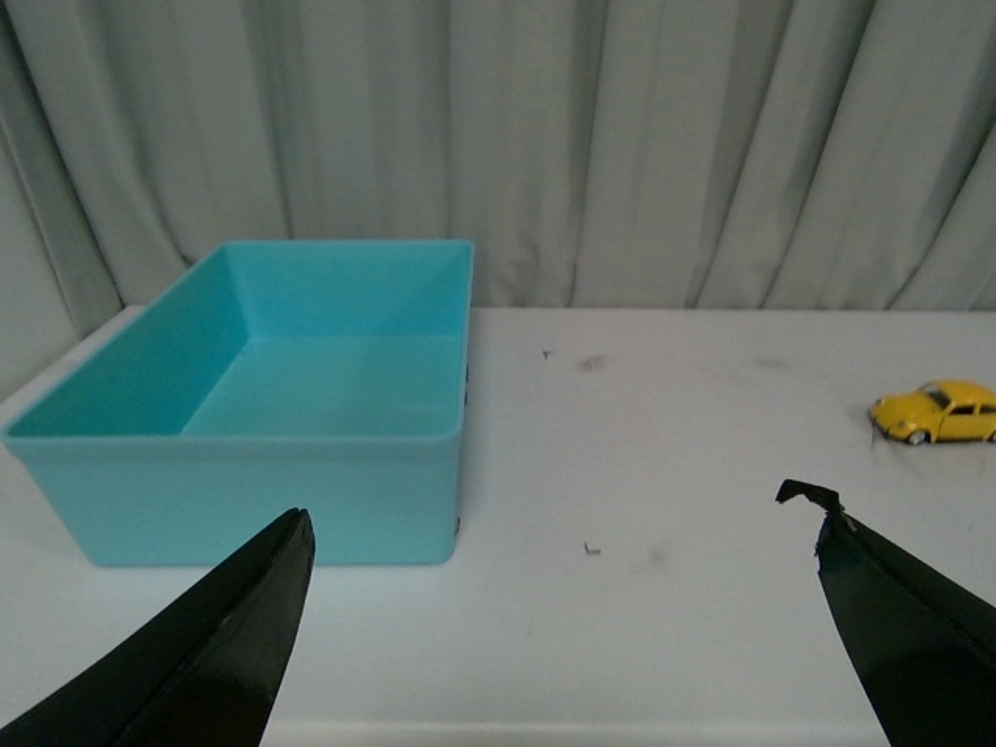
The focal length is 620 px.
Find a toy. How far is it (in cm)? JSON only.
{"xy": [945, 411], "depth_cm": 50.5}
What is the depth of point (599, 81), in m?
0.553
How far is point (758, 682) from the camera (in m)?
0.346
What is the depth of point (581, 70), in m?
0.560
